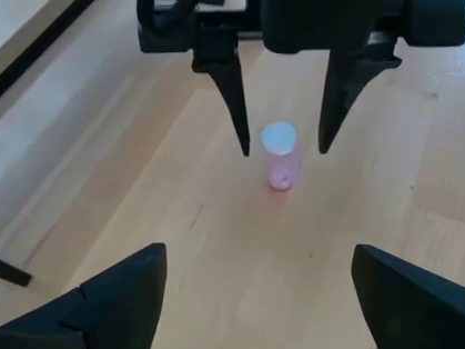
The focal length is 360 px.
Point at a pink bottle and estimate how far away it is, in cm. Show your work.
Pixel: (279, 132)
Edges: (266, 157), (295, 156)
Span in the image = √((295 - 266)² + (157 - 156)²) = 29 px
Real span ≈ 2.2 cm
Depth = focal length · real span / span in the image = 360 · 2.2 / 29 = 27.3 cm
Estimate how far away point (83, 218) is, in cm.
33.2
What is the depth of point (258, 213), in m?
0.31
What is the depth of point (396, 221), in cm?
28.4
